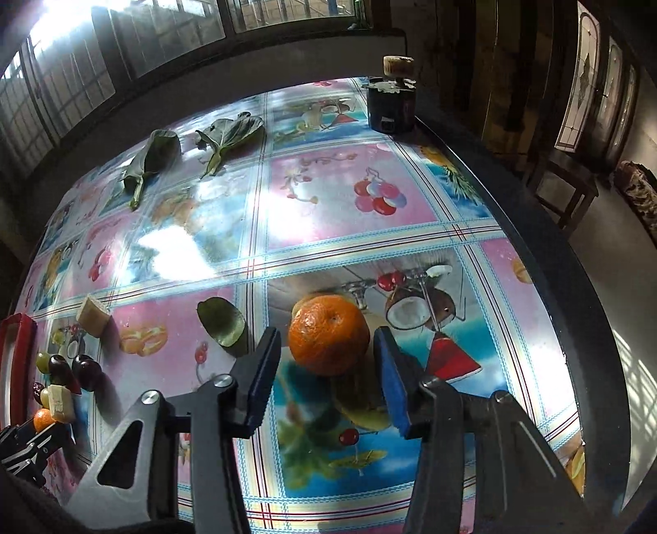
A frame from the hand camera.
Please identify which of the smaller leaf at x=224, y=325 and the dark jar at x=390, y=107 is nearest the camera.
The smaller leaf is nearer the lens.
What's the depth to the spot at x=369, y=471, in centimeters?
Depth: 8.9cm.
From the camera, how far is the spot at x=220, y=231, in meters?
I'd estimate 0.188m.
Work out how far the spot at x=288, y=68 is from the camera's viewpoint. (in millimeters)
Its depth is about 836mm.
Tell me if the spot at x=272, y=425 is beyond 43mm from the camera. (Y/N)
Y
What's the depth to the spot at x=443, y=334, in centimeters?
The spot at x=443, y=334 sits about 12.2cm away.
